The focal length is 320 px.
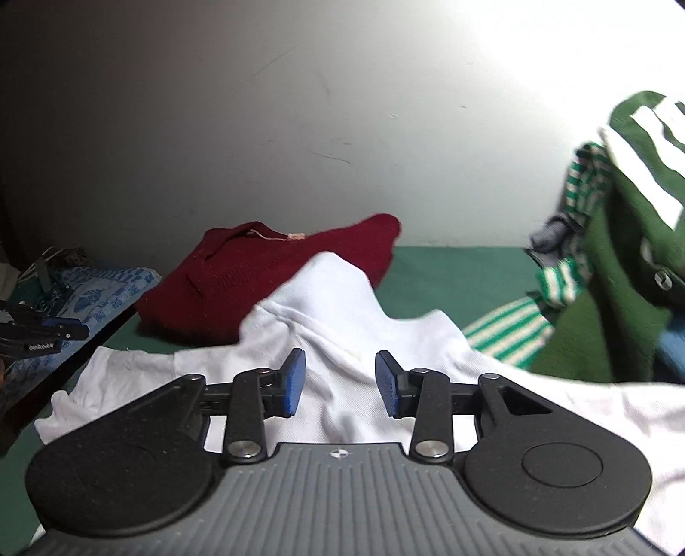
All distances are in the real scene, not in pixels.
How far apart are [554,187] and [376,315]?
0.29 m

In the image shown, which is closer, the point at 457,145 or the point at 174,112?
the point at 457,145

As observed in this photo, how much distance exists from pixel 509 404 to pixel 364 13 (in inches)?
16.41

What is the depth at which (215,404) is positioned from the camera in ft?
0.26

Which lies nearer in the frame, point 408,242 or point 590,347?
point 590,347

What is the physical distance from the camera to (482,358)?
0.20m

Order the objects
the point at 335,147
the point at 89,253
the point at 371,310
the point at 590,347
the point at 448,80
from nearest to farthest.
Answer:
the point at 590,347 → the point at 371,310 → the point at 448,80 → the point at 335,147 → the point at 89,253

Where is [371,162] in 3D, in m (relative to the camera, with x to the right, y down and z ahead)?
(0.038, -0.151, 0.396)

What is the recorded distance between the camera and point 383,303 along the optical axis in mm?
335

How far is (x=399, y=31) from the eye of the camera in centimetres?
29.2

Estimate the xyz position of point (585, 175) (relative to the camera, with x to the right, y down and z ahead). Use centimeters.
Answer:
(28.8, -12.0, 28.2)

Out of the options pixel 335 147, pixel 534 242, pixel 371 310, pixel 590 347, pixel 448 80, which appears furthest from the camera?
pixel 335 147

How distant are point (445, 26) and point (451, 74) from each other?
2.47 inches

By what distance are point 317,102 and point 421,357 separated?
0.33 metres

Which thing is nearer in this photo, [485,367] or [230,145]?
[485,367]

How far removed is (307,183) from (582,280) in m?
0.37

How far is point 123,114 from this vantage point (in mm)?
461

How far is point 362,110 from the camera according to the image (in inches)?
14.27

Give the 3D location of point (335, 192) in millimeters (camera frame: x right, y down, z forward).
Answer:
(-9, -119, 434)

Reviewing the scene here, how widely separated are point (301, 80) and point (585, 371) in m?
0.44

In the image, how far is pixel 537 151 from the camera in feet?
1.03

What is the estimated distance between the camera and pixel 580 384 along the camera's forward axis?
0.514 feet

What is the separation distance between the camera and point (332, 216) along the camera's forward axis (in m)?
0.46
